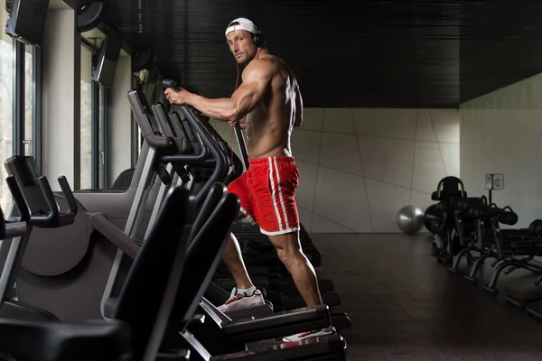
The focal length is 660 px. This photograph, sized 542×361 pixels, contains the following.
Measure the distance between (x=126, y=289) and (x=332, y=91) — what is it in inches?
384

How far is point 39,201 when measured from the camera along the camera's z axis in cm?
162

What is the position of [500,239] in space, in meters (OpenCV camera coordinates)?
(2.10, 0.54, 5.98)

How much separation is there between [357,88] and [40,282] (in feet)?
27.5

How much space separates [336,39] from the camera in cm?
692

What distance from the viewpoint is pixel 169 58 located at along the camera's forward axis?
800 centimetres

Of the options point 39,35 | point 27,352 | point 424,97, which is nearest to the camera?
point 27,352

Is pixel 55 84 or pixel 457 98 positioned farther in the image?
pixel 457 98

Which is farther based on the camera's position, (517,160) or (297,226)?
(517,160)

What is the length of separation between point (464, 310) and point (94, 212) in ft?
9.86

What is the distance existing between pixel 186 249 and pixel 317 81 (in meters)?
8.63

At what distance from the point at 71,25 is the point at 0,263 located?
3.34 meters

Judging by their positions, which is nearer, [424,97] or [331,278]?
[331,278]

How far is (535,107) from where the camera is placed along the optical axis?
8.59 meters

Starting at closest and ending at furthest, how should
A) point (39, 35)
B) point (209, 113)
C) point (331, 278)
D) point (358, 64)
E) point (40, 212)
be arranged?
point (40, 212) < point (209, 113) < point (39, 35) < point (331, 278) < point (358, 64)

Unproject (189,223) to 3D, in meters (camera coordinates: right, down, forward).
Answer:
(-0.14, 0.08, 1.16)

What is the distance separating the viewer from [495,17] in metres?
5.93

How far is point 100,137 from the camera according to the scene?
7.35 metres

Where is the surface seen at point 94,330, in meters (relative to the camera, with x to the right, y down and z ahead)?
(-0.30, 0.26, 1.11)

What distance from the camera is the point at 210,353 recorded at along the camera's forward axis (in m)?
2.29

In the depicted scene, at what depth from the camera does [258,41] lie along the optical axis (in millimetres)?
3025

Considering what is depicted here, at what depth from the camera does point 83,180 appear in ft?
21.8

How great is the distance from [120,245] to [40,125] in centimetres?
294
